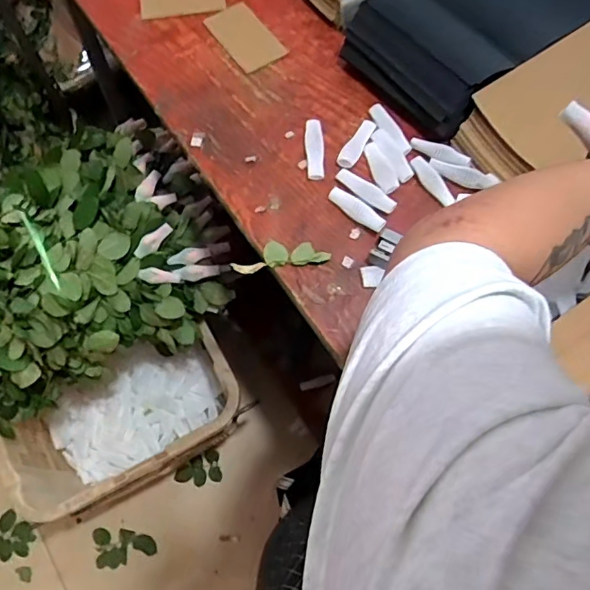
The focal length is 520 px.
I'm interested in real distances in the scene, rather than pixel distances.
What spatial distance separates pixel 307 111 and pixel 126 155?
46.3 centimetres

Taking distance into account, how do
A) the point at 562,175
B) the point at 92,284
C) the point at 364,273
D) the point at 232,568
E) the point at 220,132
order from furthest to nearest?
the point at 232,568 > the point at 92,284 > the point at 220,132 > the point at 364,273 > the point at 562,175

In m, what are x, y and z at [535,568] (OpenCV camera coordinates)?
(0.046, 0.052, 0.098)

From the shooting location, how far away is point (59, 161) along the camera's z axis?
1.070 metres

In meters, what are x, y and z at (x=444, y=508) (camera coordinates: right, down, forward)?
(0.033, 0.047, 0.114)

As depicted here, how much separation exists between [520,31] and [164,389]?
3.552ft

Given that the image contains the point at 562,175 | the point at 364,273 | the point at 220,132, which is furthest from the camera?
the point at 220,132

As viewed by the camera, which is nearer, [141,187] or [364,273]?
[364,273]

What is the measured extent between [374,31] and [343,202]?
250 mm

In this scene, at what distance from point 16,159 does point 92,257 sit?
104.5 centimetres

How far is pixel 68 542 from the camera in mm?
1316

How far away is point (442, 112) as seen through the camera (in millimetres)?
729

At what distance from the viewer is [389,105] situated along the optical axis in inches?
30.65

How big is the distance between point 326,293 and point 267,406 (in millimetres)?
879

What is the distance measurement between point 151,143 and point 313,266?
619mm

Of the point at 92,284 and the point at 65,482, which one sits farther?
the point at 65,482

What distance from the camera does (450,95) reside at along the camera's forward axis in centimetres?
71.0

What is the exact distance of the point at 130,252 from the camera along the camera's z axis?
39.10 inches

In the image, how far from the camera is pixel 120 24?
2.797 ft

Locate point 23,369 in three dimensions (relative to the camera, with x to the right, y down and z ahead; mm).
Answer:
(-492, 136, 936)

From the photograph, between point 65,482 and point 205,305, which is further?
point 65,482

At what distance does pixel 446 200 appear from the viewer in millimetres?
717

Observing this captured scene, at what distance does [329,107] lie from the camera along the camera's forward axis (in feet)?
2.628
